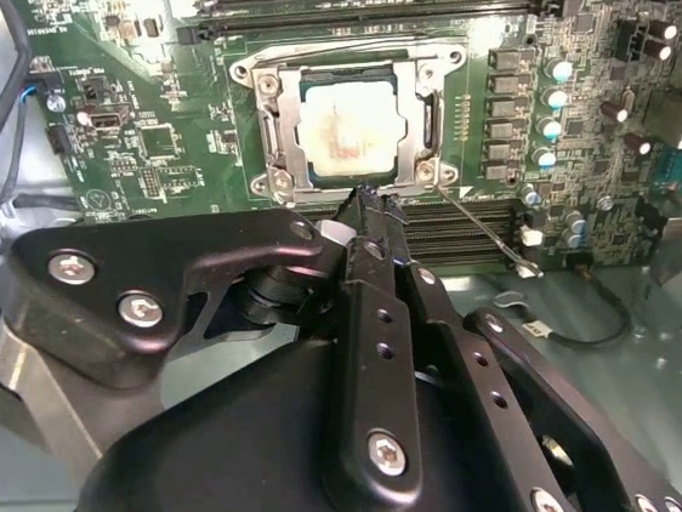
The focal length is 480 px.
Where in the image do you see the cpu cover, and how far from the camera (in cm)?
[419, 118], 21.5 cm

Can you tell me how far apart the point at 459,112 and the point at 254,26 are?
98 mm

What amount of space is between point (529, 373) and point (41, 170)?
0.845ft

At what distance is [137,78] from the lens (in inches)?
8.30

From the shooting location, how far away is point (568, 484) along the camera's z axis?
0.09m

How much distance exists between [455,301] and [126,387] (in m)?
0.22

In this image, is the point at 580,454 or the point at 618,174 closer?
the point at 580,454

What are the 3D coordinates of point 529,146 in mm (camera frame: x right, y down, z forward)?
(90, -53, 229)

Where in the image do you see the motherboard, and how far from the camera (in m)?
(132, 138), 0.227 m

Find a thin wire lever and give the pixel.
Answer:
[498,242]

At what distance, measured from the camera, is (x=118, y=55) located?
20.5 cm

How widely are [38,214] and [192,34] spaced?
6.10 inches

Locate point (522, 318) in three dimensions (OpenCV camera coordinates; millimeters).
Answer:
(93, 32, 248)

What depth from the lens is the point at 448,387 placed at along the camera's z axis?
90mm

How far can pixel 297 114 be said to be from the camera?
0.21 metres

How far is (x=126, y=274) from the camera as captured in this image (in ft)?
0.24

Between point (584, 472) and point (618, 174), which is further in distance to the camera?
point (618, 174)

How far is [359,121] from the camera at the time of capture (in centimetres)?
21.4

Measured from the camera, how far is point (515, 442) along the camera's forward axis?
75 millimetres

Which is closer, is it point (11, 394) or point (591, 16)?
point (11, 394)
